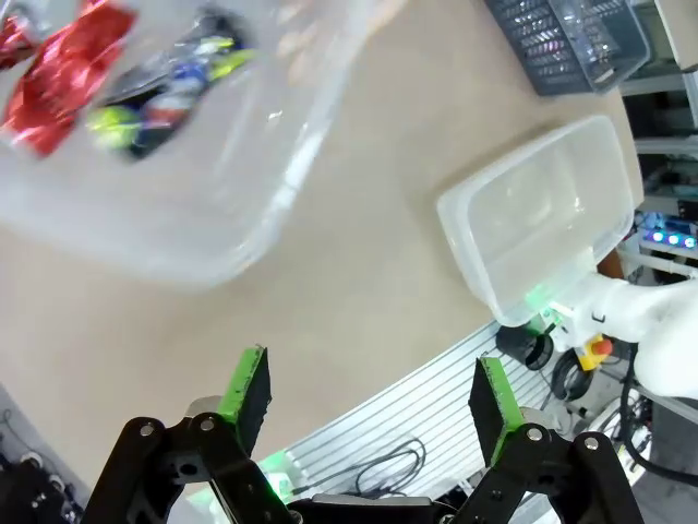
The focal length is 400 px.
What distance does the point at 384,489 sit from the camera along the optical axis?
0.80m

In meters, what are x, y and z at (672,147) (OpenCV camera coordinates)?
(1.284, -0.474, 1.134)

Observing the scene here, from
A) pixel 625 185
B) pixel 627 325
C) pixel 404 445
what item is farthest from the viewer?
pixel 404 445

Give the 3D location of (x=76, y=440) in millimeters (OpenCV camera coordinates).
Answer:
(-407, 259, 452)

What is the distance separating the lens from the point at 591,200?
63.6 centimetres

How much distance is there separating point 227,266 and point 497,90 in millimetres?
470

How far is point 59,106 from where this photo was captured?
1.177 feet

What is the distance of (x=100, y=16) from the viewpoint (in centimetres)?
34.8

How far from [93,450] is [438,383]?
0.66 m

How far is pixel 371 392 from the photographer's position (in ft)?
1.87

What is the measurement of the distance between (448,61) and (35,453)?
2.06 m

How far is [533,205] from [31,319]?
77.4 cm

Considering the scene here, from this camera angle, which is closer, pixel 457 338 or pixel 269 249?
pixel 269 249

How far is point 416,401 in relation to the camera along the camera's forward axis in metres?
0.77

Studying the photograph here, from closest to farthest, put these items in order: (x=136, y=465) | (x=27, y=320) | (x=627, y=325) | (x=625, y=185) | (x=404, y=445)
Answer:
(x=136, y=465)
(x=27, y=320)
(x=625, y=185)
(x=627, y=325)
(x=404, y=445)

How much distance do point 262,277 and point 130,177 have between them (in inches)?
8.24

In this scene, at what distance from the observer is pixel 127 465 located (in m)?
0.08

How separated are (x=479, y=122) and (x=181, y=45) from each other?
0.42 metres

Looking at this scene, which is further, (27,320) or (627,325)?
(627,325)

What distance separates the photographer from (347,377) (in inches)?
21.87

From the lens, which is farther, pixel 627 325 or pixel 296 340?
pixel 627 325

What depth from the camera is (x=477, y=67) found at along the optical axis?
1.699ft

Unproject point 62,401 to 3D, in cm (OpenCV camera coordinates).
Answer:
(-40.9, 19.1, 43.7)
